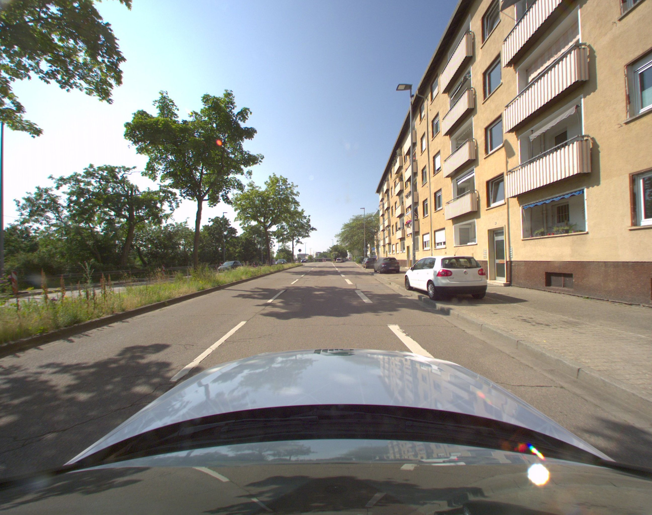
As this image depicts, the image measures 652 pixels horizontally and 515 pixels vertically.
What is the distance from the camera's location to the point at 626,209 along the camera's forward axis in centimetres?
645

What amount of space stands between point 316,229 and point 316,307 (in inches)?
1505

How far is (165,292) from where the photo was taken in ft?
27.8

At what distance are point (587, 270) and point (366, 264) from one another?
2476 cm

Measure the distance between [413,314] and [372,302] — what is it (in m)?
1.92

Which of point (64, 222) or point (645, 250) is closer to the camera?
point (645, 250)

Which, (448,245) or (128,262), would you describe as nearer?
(448,245)

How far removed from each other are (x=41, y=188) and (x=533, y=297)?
98.3 feet

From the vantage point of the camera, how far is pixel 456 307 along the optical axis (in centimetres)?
676

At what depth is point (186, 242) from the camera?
3538 centimetres

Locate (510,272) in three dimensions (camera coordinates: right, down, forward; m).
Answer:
(7.93, 0.72, 10.75)

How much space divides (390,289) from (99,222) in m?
26.8

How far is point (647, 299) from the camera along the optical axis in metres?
6.01

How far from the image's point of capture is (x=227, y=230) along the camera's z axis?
49.9m

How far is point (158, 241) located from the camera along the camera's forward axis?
2863 cm

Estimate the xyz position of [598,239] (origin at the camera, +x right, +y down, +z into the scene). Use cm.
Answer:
(782, -47, 712)

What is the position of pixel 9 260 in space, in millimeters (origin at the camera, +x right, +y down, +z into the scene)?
(-25259, 361, 19190)

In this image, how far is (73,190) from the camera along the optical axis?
64.7 ft

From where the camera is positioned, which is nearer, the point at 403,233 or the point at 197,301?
the point at 197,301

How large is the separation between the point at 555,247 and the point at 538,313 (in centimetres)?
437

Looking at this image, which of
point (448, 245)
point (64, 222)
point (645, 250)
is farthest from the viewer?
point (64, 222)

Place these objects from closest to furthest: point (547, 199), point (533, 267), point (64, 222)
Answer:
point (547, 199)
point (533, 267)
point (64, 222)

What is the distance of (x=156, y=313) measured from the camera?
6.68 metres
